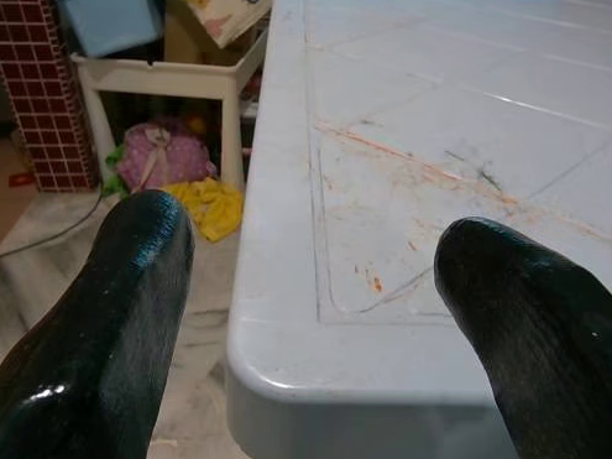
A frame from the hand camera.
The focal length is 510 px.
How far is point <425, 103> from point <88, 213>? (Unit: m)
Answer:
1.18
How far is point <548, 257> from point <538, 369>? (Unit: m)
Answer:
0.02
How far is point <235, 62> from point <136, 181>? (Unit: m)
Answer:
0.41
Estimate how far from the lens point <538, 369> is. (Unit: m)
Answer:
0.07
depth check: point <425, 103> beyond point <136, 181>?
Answer:
Nope.
What depth would a depth sensor at the camera report for point <548, 257>? (Unit: m)
Answer:
0.08
i need the depth for point <88, 213>
(Unit: m)
Answer:
1.30
Checking: how far is point <235, 62> from my camera right now? (Unit: m)
Answer:
1.27
